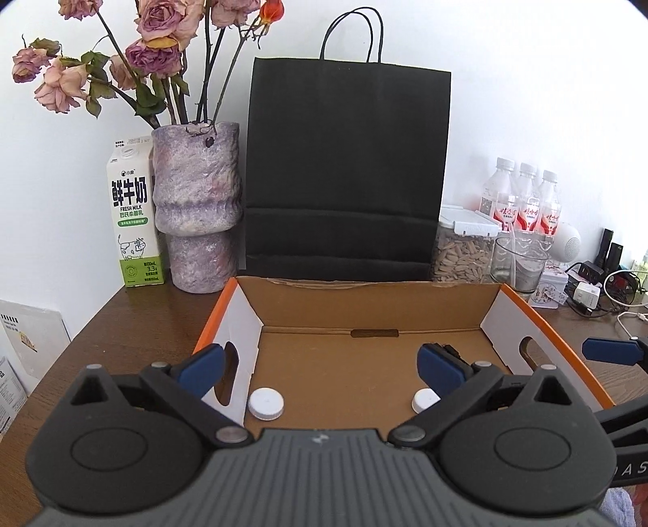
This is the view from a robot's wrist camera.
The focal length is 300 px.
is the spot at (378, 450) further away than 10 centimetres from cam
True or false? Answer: False
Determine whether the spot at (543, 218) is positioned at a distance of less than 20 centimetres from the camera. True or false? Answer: False
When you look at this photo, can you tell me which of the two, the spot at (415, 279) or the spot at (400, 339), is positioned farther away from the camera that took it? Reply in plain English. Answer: That's the spot at (415, 279).
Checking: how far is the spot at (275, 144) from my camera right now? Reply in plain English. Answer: I'd say 34.5 centimetres.
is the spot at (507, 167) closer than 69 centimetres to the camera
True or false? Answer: True
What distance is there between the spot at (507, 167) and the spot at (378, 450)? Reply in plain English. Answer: Best guess: 51.6 centimetres.
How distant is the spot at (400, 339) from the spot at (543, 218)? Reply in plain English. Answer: About 38.1 centimetres apart.
